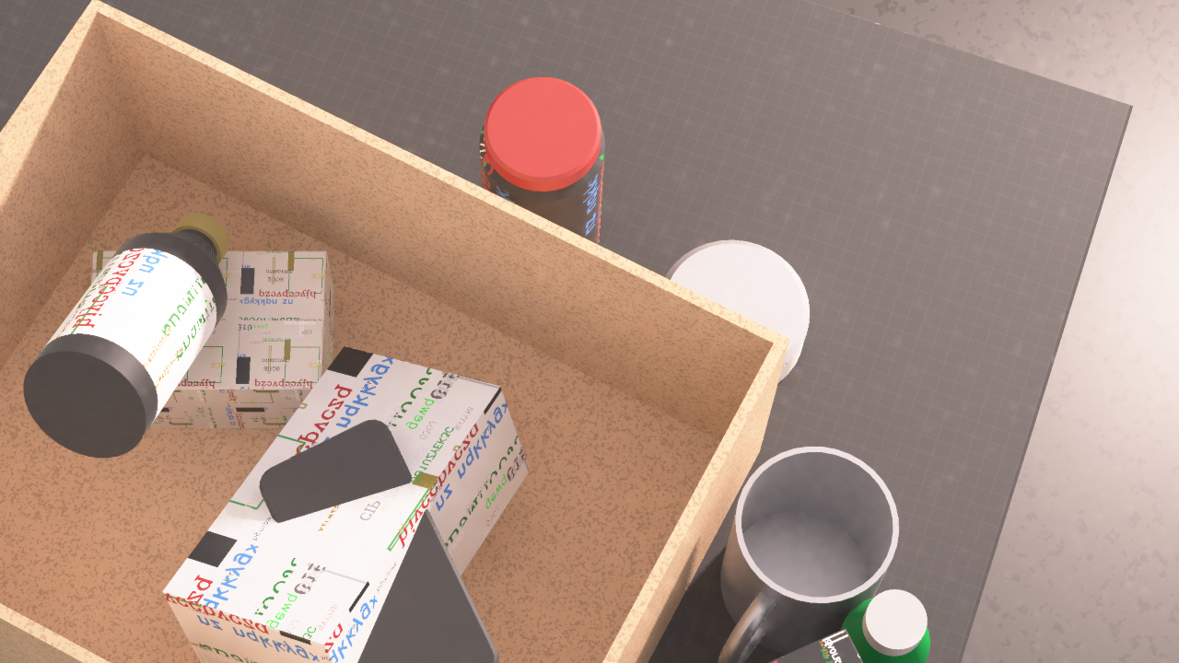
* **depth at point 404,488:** 122 cm.
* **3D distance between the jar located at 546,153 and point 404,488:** 19 cm.
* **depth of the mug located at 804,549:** 133 cm.
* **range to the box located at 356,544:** 120 cm.
